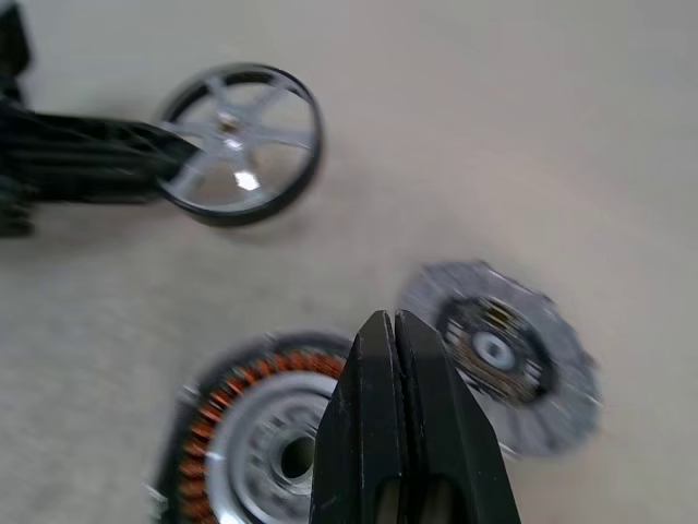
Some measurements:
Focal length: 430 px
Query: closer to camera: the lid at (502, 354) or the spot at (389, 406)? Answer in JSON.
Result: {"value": "spot at (389, 406)"}
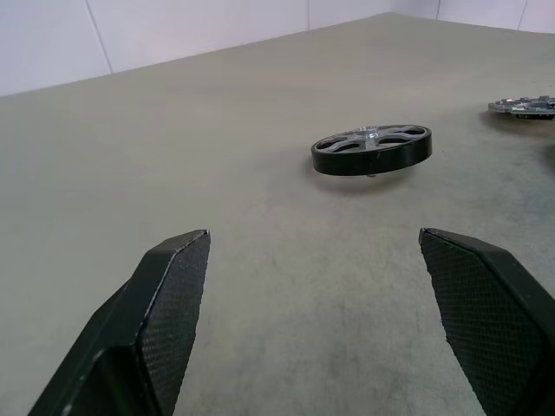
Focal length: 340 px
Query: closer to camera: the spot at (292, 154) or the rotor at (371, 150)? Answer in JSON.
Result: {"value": "rotor at (371, 150)"}
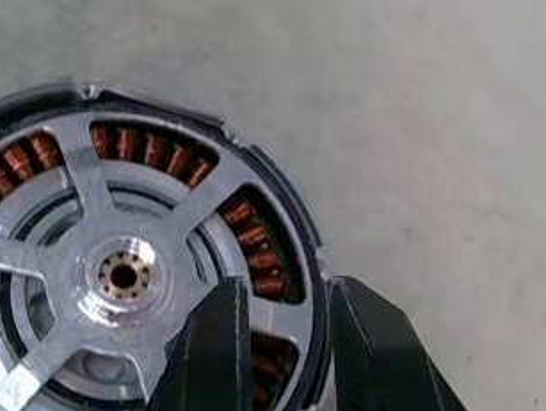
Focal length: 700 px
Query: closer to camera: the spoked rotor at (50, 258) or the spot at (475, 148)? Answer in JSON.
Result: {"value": "spoked rotor at (50, 258)"}
